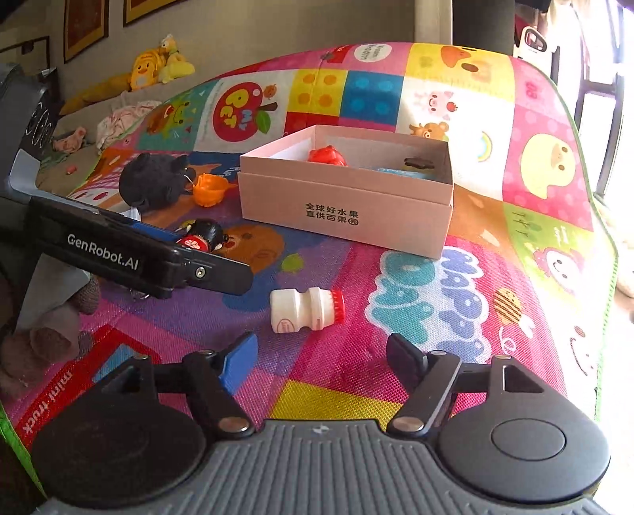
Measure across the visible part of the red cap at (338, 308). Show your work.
Real size ≈ 2.0 cm
Opposite edges: (336, 290), (340, 322)
Apparent size = sqrt((340 - 336)^2 + (322 - 290)^2) = 32 px
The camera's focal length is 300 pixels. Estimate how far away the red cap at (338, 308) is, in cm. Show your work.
Distance from the camera = focal length * real size / apparent size = 300 * 2.0 / 32 = 18.8 cm
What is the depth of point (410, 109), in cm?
42.9
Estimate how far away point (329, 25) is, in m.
0.989
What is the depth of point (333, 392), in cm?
14.5
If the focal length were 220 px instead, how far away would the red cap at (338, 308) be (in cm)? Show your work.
Distance from the camera = focal length * real size / apparent size = 220 * 2.0 / 32 = 13.8 cm
